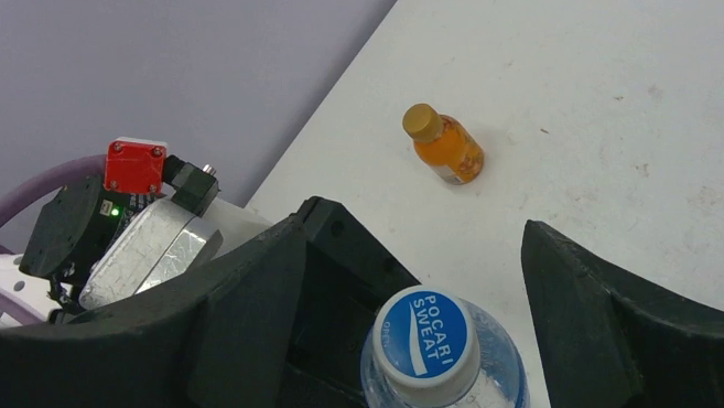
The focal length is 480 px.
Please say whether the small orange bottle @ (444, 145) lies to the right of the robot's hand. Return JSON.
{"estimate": true}
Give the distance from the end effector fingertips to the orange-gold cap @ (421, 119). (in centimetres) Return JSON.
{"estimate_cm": 39.1}
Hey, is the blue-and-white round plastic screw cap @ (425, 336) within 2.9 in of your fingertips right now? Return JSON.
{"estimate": true}
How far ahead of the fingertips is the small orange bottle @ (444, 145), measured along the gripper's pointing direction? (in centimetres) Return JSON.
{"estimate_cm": 29.2}
